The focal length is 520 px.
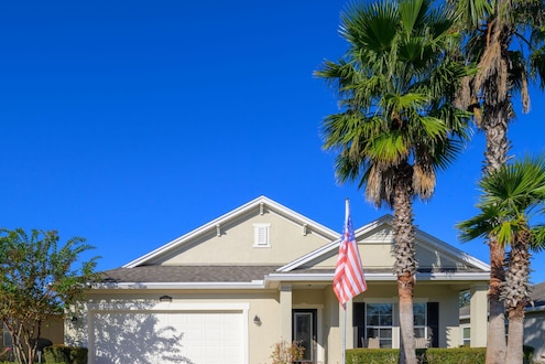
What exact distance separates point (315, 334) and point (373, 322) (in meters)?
2.19

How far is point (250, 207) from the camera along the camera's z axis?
749 inches

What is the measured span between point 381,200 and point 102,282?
8755 millimetres

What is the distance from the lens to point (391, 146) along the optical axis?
1262 cm

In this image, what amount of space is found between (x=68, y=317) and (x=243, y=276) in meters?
5.72

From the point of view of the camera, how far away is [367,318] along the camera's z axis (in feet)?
52.3

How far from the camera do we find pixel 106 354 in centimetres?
1580

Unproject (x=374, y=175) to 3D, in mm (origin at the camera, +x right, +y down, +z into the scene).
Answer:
(2633, -151, 13434)

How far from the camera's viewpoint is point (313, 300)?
17.1 metres

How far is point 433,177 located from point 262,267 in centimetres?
742

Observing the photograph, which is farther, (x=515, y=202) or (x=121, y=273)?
(x=121, y=273)

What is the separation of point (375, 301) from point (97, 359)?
8.82m

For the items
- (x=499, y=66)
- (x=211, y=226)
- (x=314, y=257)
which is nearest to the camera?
(x=499, y=66)

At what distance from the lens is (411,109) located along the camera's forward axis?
1277 cm

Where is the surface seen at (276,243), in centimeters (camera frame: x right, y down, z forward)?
(16, 225, 1896)

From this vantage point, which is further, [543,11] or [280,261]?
[280,261]

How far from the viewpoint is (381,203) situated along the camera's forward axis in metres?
14.3

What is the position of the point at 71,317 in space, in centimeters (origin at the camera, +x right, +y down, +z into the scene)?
(-641, 429, 1607)

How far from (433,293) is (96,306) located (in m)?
10.5

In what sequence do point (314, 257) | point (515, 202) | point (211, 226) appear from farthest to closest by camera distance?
1. point (211, 226)
2. point (314, 257)
3. point (515, 202)

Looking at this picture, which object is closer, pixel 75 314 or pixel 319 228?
pixel 75 314

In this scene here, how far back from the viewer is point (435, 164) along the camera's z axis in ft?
44.8

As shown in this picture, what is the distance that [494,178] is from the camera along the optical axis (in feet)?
35.0
